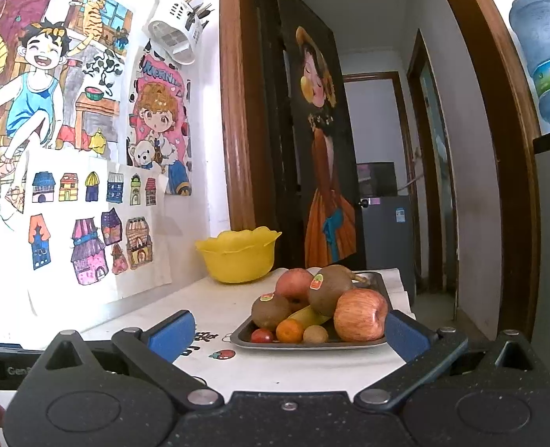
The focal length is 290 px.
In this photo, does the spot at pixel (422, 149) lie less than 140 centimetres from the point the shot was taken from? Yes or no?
no
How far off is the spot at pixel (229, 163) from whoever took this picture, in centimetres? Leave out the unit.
83.1
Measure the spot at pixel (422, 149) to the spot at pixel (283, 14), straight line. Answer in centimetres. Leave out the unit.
170.8
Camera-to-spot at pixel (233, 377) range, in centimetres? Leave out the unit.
26.1
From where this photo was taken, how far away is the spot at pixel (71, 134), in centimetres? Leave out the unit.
39.7
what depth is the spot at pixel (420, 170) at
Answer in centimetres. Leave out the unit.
232.6
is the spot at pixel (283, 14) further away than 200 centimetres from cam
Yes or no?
no
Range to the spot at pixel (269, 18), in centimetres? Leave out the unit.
107.1
